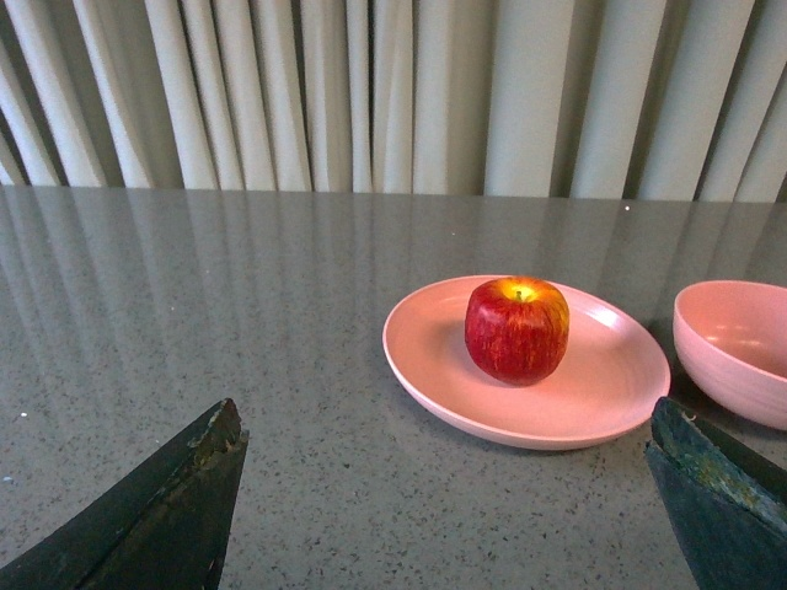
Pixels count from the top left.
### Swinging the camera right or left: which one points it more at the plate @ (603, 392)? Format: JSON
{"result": "right"}

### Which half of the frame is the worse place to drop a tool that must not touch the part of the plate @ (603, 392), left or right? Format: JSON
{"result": "right"}

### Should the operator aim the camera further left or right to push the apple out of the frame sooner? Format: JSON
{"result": "left"}

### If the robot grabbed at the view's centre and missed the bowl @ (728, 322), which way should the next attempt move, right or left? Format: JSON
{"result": "right"}

